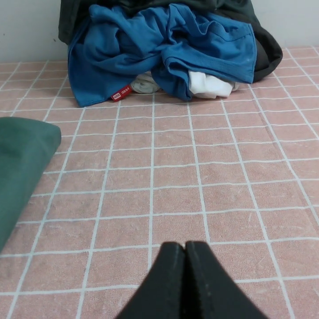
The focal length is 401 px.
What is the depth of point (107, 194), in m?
0.403
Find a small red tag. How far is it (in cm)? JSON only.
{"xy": [121, 93], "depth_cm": 58.1}
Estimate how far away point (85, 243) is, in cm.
34.5
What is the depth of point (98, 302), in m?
0.295
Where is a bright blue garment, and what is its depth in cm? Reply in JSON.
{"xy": [162, 44], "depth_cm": 55.1}
